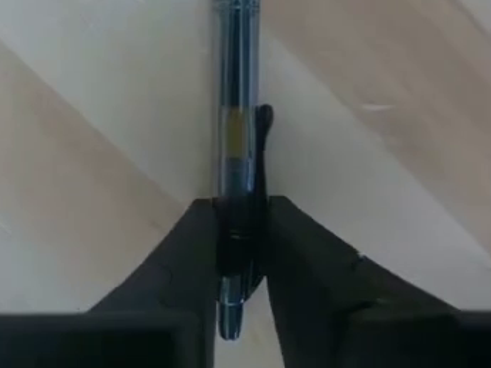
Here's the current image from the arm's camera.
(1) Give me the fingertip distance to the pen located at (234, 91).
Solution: 3.0cm.
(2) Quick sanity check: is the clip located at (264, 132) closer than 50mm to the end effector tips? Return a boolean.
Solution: True
